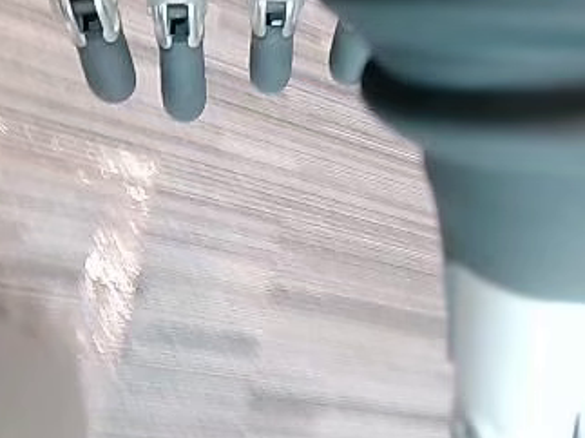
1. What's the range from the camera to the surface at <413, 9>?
approx. 53 millimetres
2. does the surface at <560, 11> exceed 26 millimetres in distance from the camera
yes
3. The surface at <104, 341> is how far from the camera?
approx. 524 millimetres
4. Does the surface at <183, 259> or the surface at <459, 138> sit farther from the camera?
the surface at <183, 259>
